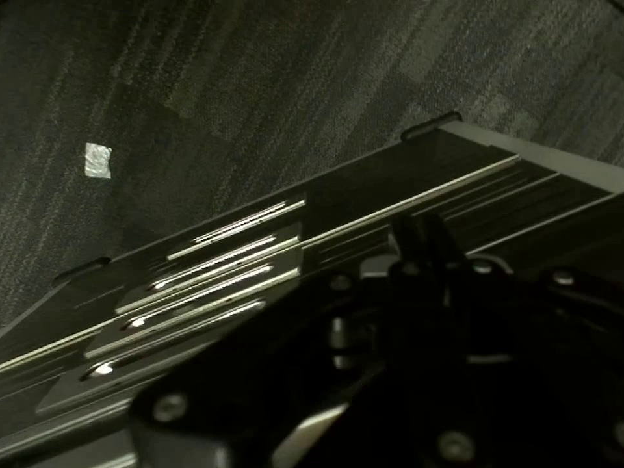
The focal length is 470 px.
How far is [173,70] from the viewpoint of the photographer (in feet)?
3.053

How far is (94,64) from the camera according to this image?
934mm

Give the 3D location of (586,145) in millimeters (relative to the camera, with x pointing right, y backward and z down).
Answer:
(562, -922, -181)

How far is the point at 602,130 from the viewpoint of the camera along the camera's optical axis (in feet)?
2.991

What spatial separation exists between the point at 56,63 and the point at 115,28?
0.131 metres

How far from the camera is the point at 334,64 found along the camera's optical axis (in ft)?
2.982

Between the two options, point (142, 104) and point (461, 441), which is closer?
point (461, 441)

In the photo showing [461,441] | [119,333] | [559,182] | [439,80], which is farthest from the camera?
[439,80]

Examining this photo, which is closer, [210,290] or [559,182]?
[559,182]

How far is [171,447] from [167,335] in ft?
1.065

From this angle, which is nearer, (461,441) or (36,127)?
(461,441)

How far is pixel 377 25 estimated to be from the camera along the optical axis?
882 mm

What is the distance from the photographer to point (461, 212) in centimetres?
35.5

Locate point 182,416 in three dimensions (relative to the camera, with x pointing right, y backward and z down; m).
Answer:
(-0.022, -0.086, 0.032)

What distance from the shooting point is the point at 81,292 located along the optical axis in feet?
2.303

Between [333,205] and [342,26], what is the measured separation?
49.3cm

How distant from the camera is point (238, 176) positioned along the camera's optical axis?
0.988 metres

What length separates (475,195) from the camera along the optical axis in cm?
37.9

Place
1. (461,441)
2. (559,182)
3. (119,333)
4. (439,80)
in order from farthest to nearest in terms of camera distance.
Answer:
(439,80), (119,333), (559,182), (461,441)

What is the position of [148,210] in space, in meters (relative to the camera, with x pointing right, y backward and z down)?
(-0.336, -1.019, -0.048)

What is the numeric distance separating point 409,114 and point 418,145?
0.937 ft

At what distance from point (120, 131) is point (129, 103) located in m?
0.059

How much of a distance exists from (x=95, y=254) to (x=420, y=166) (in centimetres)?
78.1
